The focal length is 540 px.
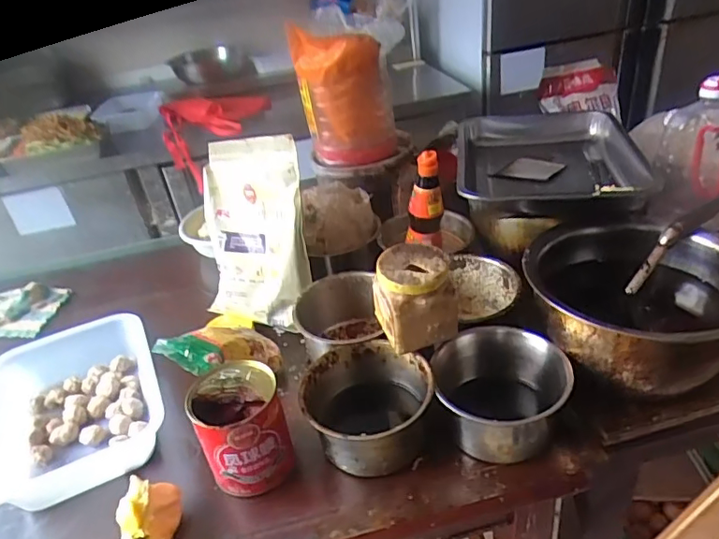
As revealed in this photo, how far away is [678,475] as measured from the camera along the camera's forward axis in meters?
1.125

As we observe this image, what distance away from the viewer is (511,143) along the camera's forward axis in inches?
38.29

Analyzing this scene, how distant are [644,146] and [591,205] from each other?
0.263 metres

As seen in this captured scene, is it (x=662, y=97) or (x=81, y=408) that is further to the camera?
(x=662, y=97)

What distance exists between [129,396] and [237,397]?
24.5cm

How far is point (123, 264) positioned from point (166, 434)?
658 millimetres

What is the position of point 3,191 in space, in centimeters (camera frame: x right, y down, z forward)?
(-103.0, -22.6, 155.4)

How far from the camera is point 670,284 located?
0.746 metres

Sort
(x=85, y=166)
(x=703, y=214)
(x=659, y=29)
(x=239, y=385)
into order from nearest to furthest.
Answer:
(x=239, y=385), (x=703, y=214), (x=85, y=166), (x=659, y=29)

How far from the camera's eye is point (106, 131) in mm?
1671

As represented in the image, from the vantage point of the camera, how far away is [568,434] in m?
0.626

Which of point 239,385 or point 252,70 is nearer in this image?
point 239,385

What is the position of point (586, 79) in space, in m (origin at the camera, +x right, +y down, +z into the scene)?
(0.431, -0.362, 1.021)

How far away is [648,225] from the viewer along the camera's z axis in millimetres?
723

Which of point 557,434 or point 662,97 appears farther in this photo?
point 662,97

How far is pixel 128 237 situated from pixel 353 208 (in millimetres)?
1077

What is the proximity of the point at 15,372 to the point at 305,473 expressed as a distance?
0.453m

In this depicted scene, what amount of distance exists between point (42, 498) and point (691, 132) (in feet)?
3.002

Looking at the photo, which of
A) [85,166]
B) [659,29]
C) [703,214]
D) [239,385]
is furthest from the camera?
[659,29]

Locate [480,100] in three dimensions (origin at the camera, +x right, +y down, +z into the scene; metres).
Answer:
(0.439, -0.612, 1.947)

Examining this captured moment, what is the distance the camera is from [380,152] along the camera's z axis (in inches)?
37.20

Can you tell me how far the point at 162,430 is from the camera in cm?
68.8

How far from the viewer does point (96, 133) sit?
158.5 cm
